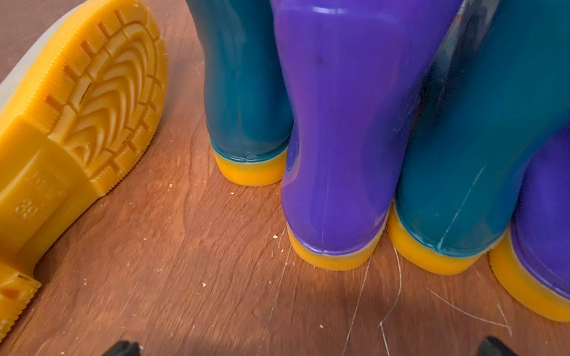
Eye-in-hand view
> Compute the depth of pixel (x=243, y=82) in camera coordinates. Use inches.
7 inches
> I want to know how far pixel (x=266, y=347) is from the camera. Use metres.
0.17 metres
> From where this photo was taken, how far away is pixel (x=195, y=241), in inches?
8 inches
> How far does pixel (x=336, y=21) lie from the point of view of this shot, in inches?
3 inches
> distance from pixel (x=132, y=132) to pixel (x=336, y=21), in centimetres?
19 centimetres
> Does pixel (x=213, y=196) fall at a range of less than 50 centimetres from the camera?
yes
